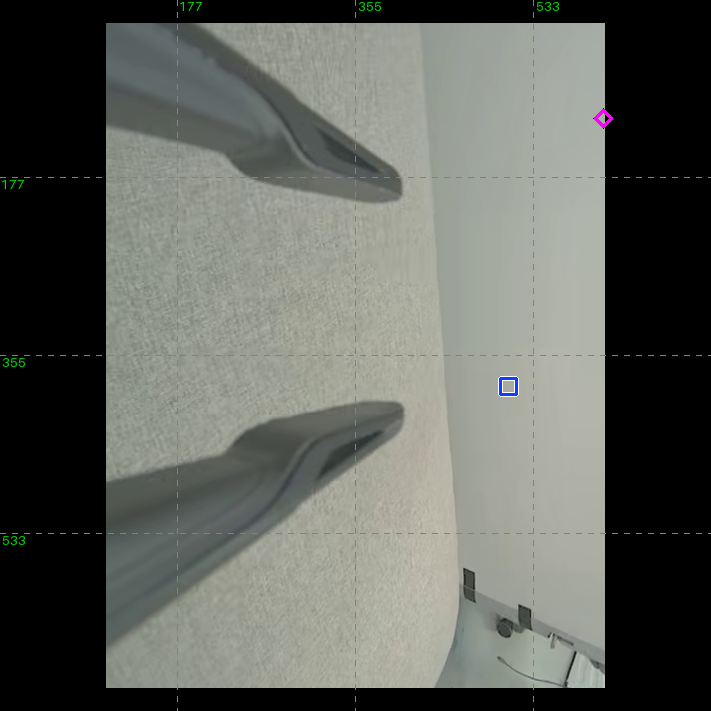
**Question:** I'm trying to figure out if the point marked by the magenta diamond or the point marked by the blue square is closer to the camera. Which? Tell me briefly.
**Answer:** The closer one is the point marked by the magenta diamond.

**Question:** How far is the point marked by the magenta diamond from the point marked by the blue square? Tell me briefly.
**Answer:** That's roughly 343 mm.

